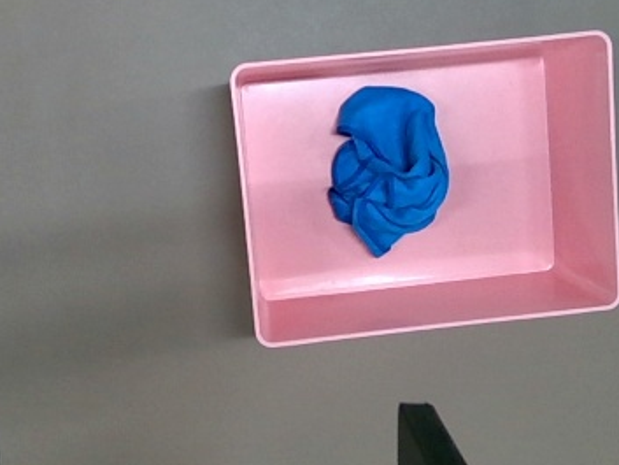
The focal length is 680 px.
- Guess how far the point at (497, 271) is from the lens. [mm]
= 703
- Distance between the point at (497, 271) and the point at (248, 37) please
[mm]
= 337
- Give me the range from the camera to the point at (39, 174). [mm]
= 628
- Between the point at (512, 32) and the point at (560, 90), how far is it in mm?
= 71
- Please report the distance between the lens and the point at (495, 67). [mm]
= 662
